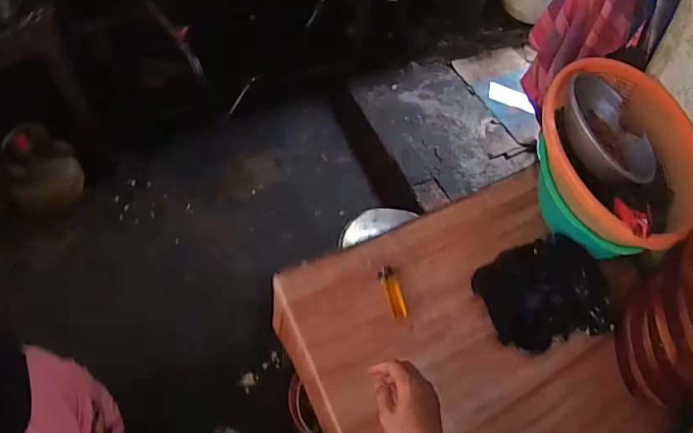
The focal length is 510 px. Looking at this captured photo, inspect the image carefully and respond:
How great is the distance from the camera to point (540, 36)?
1122 mm

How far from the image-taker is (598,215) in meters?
0.671

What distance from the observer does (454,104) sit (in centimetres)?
207.8

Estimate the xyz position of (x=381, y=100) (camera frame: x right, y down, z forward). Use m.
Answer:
(0.156, -0.457, 2.034)

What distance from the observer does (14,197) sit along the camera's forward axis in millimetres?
1443

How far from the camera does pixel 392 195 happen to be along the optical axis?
180.9 centimetres

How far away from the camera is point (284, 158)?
1.879m

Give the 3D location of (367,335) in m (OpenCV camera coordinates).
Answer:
(0.035, 0.166, 0.718)

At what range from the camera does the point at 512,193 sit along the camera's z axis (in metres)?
0.884

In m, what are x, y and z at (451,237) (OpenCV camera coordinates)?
(0.175, 0.034, 0.826)

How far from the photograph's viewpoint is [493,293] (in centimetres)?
75.6

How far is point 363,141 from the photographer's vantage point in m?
1.939
